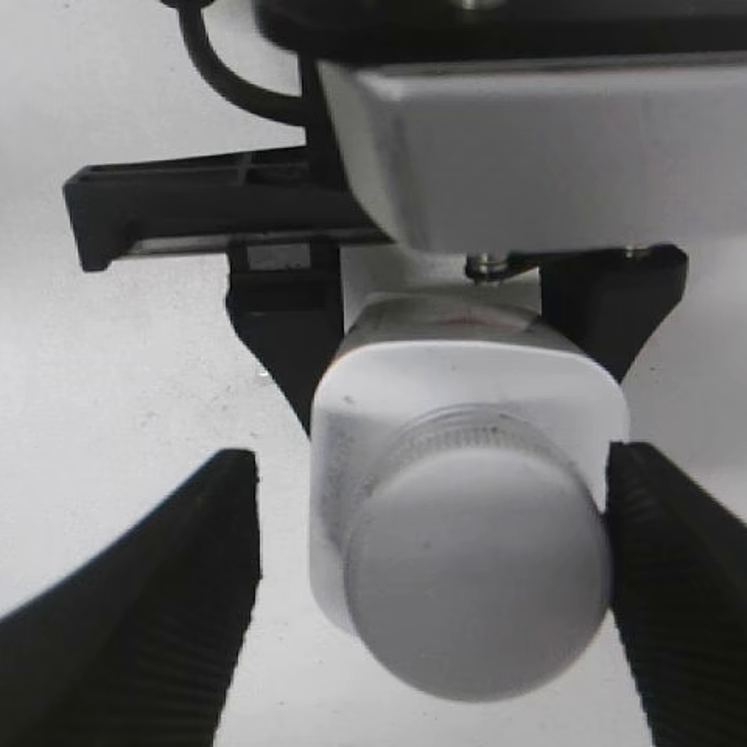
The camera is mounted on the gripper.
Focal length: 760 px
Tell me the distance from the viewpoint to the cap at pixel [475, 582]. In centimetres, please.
11 centimetres
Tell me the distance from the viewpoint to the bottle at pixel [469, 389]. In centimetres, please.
13 centimetres
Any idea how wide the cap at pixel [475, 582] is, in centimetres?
4 centimetres
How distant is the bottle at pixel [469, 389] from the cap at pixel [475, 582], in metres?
0.03 metres
